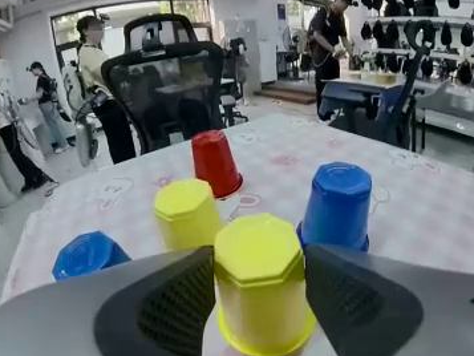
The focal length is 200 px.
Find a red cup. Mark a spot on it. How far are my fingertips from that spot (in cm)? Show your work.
Where the fingertips would meet: pixel (273, 242), depth ~ 11.0 cm
Red cup: pixel (215, 164), depth ~ 25.5 cm
Forward = object depth - fingertip depth = 25.5 - 11.0 = 14.5 cm
Right of the fingertips ~ -6.4 cm
Down from the fingertips ~ -3.5 cm
Straight-line distance = sqrt(forward**2 + right**2 + down**2) = sqrt(14.5**2 + (-6.4)**2 + (-3.5)**2) = 16.2 cm
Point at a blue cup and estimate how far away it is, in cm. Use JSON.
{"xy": [340, 203], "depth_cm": 14.3}
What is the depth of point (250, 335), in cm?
8.7
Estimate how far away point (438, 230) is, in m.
0.172
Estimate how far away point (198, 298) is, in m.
0.074
